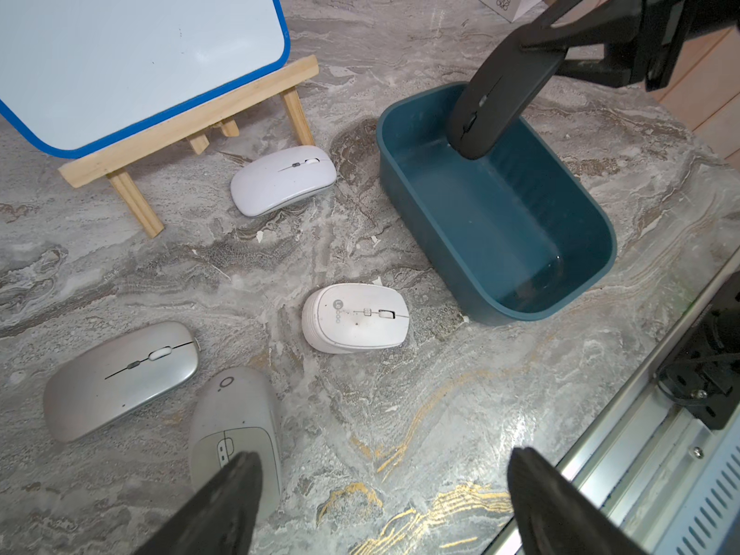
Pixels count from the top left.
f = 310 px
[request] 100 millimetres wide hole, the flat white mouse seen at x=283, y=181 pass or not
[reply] yes
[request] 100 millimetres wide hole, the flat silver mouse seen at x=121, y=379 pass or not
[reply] yes
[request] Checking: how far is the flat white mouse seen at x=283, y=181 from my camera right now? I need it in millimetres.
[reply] Approximately 312 millimetres.
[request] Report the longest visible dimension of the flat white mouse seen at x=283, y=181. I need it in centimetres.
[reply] I make the flat white mouse seen at x=283, y=181 about 10.7 centimetres.
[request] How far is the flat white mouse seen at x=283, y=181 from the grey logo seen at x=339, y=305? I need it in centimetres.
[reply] Straight line: 13.6 centimetres.
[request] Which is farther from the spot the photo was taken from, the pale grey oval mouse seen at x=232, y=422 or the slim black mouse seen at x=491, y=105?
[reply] The slim black mouse, by depth.
